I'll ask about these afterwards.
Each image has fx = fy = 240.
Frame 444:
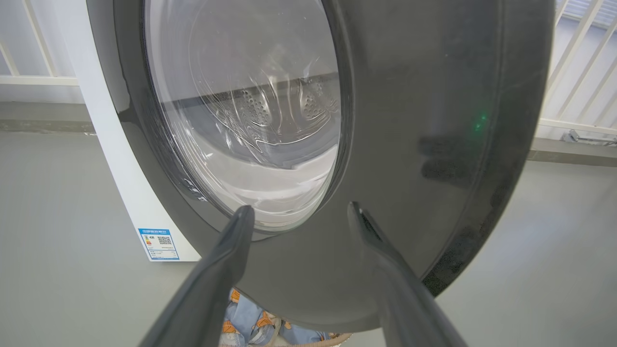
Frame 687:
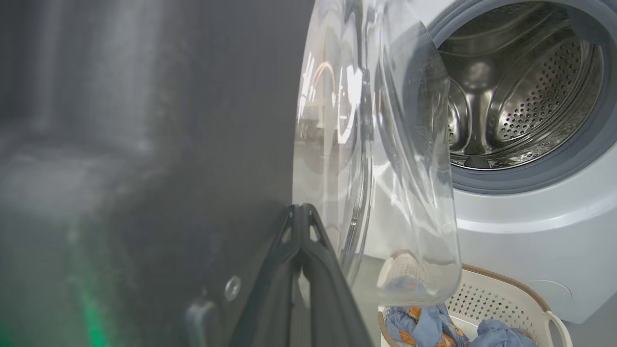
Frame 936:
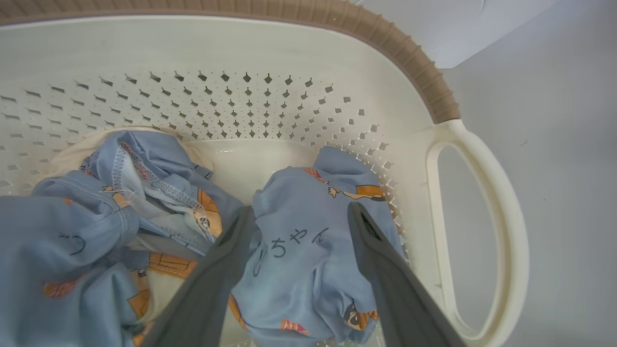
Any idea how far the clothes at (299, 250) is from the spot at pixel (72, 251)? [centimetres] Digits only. 12.4
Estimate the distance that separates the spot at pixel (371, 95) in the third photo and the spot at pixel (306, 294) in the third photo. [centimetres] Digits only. 11.6
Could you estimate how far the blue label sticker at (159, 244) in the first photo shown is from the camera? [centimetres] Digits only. 52.6
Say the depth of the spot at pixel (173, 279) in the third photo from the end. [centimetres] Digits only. 54.2
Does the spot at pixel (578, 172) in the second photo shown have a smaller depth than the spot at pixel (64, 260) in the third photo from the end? Yes
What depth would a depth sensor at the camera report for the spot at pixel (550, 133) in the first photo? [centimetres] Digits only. 145.3
